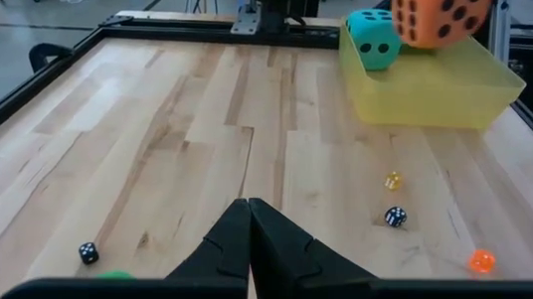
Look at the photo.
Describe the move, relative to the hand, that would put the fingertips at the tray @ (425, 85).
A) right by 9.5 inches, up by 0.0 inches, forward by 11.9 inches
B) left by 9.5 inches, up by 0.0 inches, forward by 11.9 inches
A

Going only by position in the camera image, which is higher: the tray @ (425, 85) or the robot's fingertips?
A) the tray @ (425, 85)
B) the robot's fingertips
A

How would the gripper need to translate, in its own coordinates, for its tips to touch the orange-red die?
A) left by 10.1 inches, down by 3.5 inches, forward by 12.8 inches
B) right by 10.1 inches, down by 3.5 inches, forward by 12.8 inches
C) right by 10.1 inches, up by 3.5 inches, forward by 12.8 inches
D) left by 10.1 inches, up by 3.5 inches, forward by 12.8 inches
C

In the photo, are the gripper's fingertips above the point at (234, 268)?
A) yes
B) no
A

